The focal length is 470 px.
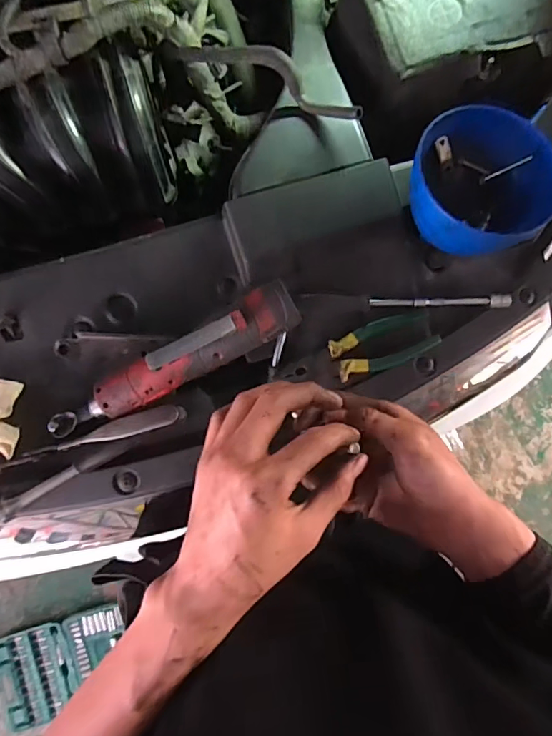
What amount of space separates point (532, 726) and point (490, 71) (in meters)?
0.60

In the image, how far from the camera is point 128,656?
26.3cm

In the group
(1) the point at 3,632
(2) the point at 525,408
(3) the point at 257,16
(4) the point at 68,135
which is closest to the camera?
(4) the point at 68,135

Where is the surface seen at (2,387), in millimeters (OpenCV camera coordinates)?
(-290, 21, 511)

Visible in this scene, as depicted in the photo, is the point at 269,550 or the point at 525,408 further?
the point at 525,408

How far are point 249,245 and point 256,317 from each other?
3.79 inches

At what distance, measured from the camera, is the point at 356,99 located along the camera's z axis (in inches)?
23.06

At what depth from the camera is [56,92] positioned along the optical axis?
0.55 meters

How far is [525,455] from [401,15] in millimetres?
1286

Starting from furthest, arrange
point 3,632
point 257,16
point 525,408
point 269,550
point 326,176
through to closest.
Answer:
1. point 525,408
2. point 3,632
3. point 257,16
4. point 326,176
5. point 269,550

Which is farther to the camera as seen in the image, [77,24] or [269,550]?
[77,24]

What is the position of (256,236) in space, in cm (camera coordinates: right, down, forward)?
(-2.1, -14.2, 51.1)

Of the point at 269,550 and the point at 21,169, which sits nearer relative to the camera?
the point at 269,550

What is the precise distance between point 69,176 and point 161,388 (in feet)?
0.99

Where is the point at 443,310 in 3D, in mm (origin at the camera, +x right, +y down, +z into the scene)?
(195, -67, 536)

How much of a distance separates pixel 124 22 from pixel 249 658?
0.62 metres

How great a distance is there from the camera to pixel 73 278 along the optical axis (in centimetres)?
53.4

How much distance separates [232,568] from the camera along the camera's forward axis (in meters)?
0.24

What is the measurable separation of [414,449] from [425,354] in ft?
0.93

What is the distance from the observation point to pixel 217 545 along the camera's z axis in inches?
9.85

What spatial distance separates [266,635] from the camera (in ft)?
0.86

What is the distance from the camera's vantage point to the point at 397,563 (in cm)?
33.8

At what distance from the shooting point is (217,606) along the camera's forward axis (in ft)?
0.81
